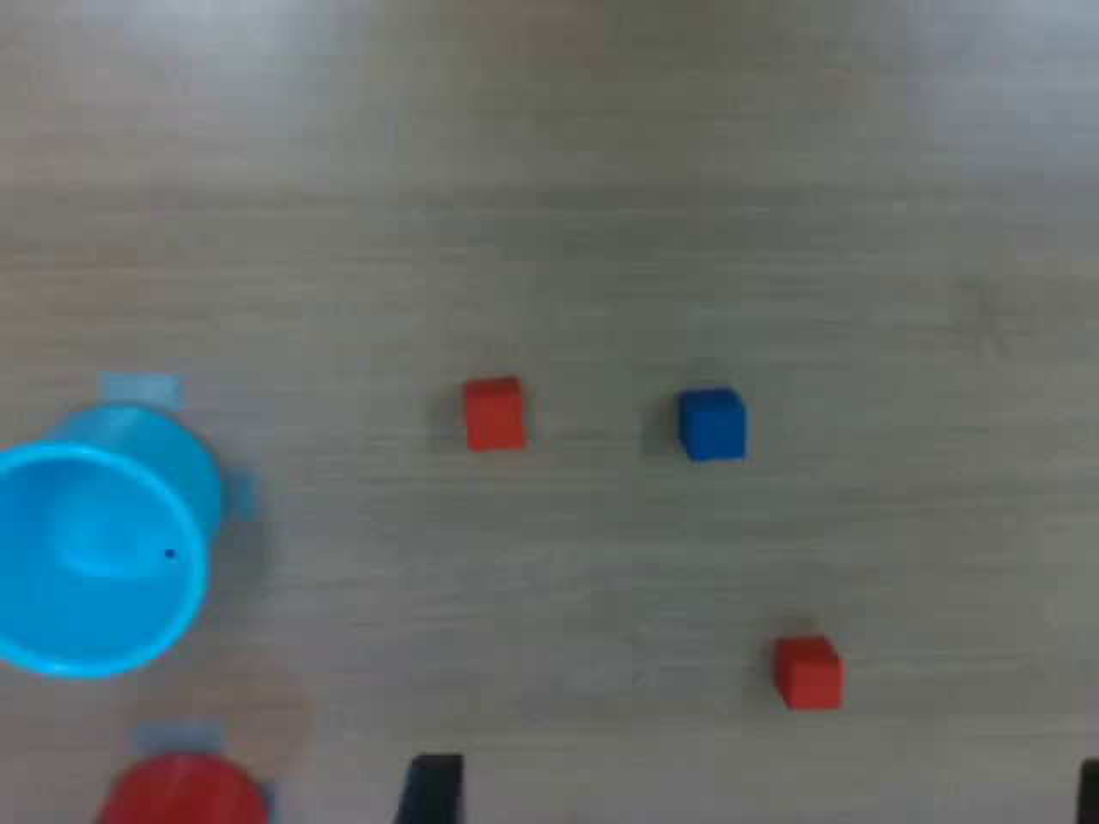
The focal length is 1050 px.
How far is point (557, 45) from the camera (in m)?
0.433
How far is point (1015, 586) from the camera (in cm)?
53.2
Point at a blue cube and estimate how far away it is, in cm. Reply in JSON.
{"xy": [711, 412], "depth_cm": 46.0}
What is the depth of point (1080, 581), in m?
0.534
